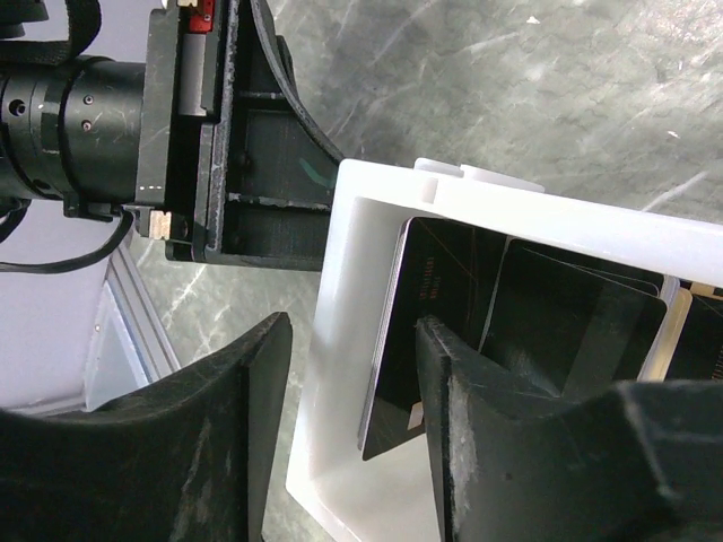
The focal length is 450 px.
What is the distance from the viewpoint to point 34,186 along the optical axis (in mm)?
170

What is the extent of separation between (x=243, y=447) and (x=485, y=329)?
4.04 inches

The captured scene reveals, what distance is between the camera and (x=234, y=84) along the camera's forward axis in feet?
0.501

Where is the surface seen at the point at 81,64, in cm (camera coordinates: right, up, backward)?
(-10.5, 7.4, -16.0)

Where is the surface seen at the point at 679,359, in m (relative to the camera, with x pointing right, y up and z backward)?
(0.091, -0.027, -0.129)

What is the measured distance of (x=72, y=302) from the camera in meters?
0.528

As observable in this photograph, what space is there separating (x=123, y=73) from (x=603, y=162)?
0.176m

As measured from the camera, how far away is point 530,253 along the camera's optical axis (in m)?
0.157

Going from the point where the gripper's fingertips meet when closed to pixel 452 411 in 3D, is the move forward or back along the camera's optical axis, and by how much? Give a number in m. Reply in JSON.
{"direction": "back", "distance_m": 0.065}

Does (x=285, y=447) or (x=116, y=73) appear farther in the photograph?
(x=285, y=447)

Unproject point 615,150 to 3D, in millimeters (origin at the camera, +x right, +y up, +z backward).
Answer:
(86, 41, -154)

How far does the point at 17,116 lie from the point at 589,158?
0.204 metres

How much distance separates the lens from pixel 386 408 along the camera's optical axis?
0.493 ft

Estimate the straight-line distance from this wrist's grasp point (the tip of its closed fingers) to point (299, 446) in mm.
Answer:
49

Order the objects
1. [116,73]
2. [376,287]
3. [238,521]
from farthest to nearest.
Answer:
[116,73]
[376,287]
[238,521]

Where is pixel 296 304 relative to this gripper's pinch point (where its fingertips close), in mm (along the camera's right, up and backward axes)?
(-43, -6, -133)

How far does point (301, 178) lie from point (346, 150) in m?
0.089

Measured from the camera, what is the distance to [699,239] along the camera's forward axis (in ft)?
0.246

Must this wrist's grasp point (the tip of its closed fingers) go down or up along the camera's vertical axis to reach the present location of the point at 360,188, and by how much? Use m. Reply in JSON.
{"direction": "up", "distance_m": 0.040}

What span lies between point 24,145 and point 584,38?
0.206 m

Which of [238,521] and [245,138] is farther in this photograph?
[245,138]

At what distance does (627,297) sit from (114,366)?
0.550 meters

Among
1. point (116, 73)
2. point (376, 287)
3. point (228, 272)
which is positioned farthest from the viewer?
point (228, 272)

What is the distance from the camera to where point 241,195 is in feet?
0.501

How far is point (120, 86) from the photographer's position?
15.7cm

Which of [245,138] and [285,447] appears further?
[285,447]

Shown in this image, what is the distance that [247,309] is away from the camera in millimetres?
323
